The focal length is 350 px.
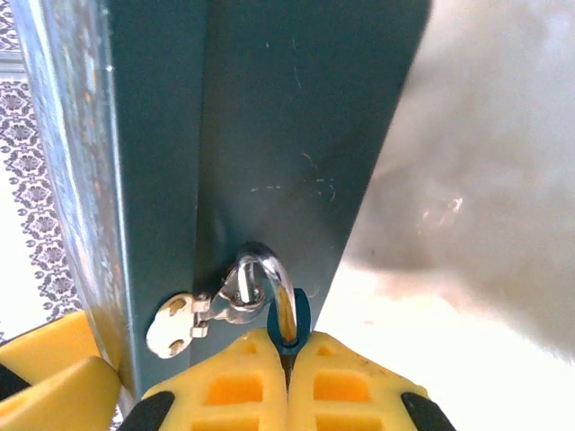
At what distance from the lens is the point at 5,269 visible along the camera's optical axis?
2.031 feet

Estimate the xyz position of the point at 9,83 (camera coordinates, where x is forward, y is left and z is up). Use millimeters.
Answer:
(657, 523, 256)

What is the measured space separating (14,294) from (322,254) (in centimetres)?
71.8

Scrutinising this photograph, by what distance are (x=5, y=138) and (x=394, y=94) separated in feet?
2.581

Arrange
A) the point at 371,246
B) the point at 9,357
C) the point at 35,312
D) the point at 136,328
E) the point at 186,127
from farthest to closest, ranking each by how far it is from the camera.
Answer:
1. the point at 35,312
2. the point at 9,357
3. the point at 371,246
4. the point at 136,328
5. the point at 186,127

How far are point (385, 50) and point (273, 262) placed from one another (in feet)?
0.183

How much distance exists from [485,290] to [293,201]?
0.054 meters

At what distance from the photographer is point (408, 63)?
8.8cm

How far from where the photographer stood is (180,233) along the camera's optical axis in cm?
7.3

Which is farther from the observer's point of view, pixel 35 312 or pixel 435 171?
pixel 35 312

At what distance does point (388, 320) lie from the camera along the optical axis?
11.7 centimetres

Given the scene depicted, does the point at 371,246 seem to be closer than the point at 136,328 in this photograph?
No

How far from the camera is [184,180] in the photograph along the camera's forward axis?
66 millimetres

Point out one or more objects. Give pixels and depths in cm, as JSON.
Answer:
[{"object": "key", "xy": [298, 313], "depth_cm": 9.0}]

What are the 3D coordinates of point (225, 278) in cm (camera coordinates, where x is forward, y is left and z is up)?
(8.8, 1.5, -1.5)

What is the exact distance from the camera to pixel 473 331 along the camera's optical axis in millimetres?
93

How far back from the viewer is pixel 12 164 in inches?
25.37

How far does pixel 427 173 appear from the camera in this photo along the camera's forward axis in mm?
94
